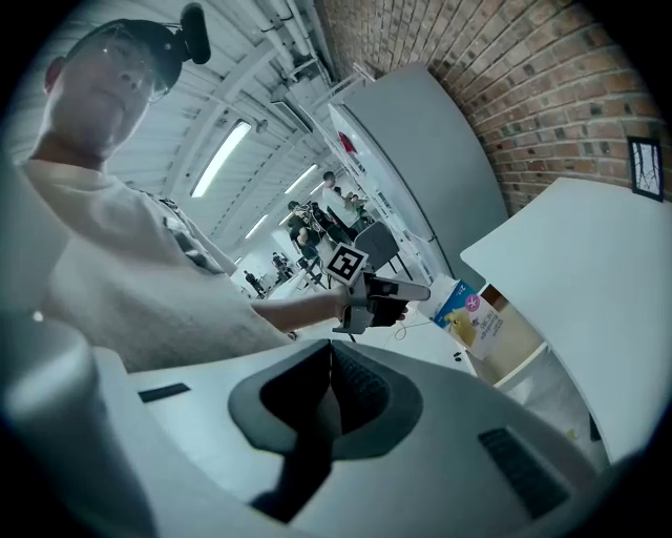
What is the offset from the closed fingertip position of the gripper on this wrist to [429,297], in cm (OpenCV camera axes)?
(17.8, 0.7, 15.2)

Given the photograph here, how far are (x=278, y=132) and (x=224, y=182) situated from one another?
1342mm

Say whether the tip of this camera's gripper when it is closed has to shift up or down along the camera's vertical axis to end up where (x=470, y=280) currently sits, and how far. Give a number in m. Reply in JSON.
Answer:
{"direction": "down", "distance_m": 0.045}

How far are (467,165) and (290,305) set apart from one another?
3.241 feet

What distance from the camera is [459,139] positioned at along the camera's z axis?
53.7cm

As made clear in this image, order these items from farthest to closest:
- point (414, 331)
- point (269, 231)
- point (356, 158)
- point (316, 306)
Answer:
point (269, 231), point (414, 331), point (356, 158), point (316, 306)

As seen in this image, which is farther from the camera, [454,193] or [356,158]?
[356,158]

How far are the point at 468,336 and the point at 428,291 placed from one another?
10.1cm

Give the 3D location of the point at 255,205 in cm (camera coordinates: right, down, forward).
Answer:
(-196.9, -146.8, 359.9)

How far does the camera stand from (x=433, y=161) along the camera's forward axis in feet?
1.998

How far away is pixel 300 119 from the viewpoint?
1909 mm

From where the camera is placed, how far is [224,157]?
4.833 ft

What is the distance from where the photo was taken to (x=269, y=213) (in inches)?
150.25

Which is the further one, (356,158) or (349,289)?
(356,158)

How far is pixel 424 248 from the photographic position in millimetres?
926

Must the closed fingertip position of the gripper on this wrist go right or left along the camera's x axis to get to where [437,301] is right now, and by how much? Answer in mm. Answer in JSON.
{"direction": "right", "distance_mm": 187}

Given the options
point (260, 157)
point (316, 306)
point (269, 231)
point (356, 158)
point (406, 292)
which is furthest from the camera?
point (269, 231)

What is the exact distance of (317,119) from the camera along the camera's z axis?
1038mm

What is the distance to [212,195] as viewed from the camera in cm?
245.4

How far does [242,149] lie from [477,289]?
11.136ft

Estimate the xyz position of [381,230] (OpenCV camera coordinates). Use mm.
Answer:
(430, -309, 1410)

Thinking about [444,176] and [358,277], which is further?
[444,176]

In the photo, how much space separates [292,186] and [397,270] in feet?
11.218

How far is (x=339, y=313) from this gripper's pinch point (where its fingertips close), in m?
0.191

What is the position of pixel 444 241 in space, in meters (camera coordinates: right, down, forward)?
(0.590, -0.124, 0.751)

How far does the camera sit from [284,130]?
2.318 metres

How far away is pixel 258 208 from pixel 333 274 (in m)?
4.141
